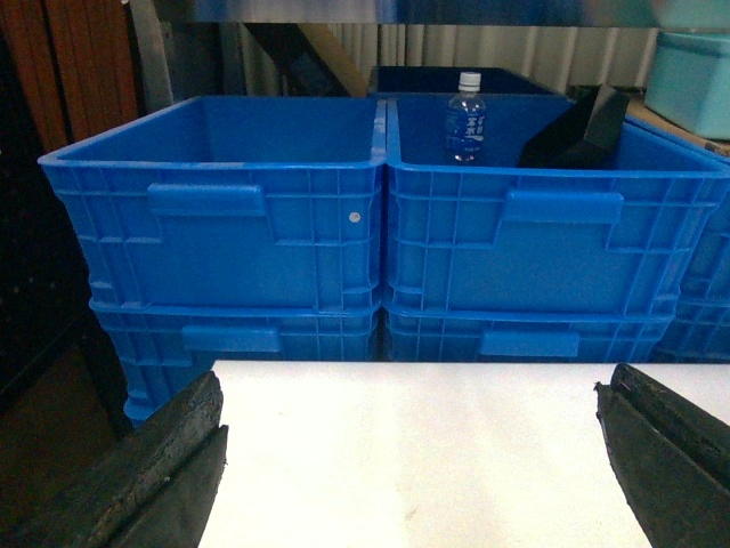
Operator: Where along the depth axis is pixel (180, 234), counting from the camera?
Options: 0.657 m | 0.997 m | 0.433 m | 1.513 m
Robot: 0.433 m
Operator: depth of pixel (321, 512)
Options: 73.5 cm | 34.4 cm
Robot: 34.4 cm
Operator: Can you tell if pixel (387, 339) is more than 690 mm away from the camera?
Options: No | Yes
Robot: No
